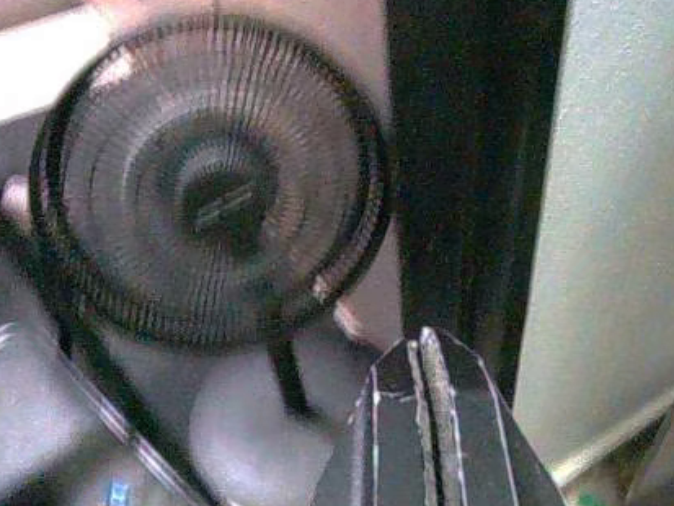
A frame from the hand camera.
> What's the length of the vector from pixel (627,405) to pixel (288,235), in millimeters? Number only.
433
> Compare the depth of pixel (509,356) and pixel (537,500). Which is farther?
pixel (509,356)
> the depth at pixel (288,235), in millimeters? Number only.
661
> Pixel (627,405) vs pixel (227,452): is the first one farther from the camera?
No.
